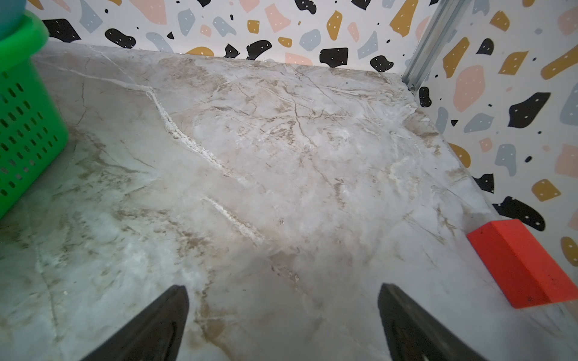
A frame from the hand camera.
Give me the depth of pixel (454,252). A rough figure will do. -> about 18 cm
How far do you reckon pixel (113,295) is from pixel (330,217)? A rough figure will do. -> about 17 cm
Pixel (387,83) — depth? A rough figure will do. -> about 36 cm
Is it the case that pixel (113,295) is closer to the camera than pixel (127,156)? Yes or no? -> yes
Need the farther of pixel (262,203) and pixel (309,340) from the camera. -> pixel (262,203)
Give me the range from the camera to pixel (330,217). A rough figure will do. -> about 19 cm
